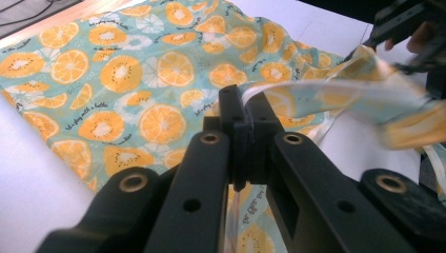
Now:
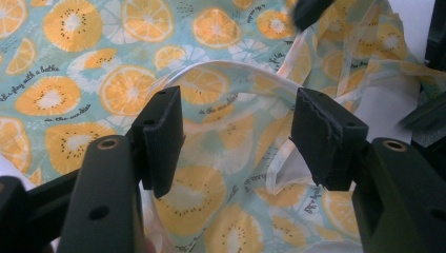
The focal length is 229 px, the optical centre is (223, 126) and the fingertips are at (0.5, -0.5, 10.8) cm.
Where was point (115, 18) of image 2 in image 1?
[152, 69]
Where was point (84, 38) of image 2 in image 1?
[128, 83]
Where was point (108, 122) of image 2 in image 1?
[146, 148]
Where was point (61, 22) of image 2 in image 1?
[113, 72]
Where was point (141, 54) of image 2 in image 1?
[170, 95]
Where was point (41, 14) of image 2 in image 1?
[99, 66]
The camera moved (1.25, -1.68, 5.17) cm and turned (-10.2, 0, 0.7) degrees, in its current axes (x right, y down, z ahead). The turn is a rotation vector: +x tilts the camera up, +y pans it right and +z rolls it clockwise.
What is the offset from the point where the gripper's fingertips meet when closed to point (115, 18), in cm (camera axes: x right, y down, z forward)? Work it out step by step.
Same point in image 1: (152, 69)
Lens distortion: small
With the camera's turn undone = (152, 69) rotated by (10.2, 0, -0.7) degrees = (147, 24)
Disparity in x = 147 - 115 = 32 px
Pixels from centre = 147 - 223 = -76 px
Depth = (focal length * move right - pixels from centre * move ahead) / disparity = (229 * 1.25 - (-76) * 5.17) / 32 = (286.25 - (-392.92)) / 32 = 679.17 / 32 = 21.2 cm
Right of the camera = (x - centre x) * depth / focal length = (115 - 223) * 21.2 / 229 = -10.0 cm
Down from the camera = (y - centre y) * depth / focal length = (18 - 126) * 21.2 / 229 = -10.0 cm
From the fingertips = (right, down, depth) - fingertips = (-10.0, -10.0, 21.2) - (0.5, -0.5, 10.8) = (-10.5, -9.5, 10.4) cm
Between the fingers? no
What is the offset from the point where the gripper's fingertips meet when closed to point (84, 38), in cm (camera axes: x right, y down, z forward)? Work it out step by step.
Same point in image 1: (128, 83)
Lens distortion: small
With the camera's turn undone = (128, 83) rotated by (10.2, 0, -0.7) degrees = (122, 40)
Disparity in x = 122 - 84 = 38 px
Pixels from centre = 122 - 223 = -101 px
Depth = (focal length * move right - pixels from centre * move ahead) / disparity = (229 * 1.25 - (-101) * 5.17) / 38 = (286.25 - (-522.17)) / 38 = 808.42 / 38 = 21.3 cm
Right of the camera = (x - centre x) * depth / focal length = (84 - 223) * 21.3 / 229 = -12.9 cm
Down from the camera = (y - centre y) * depth / focal length = (38 - 126) * 21.3 / 229 = -8.2 cm
From the fingertips = (right, down, depth) - fingertips = (-12.9, -8.2, 21.3) - (0.5, -0.5, 10.8) = (-13.4, -7.7, 10.5) cm
Between the fingers? no
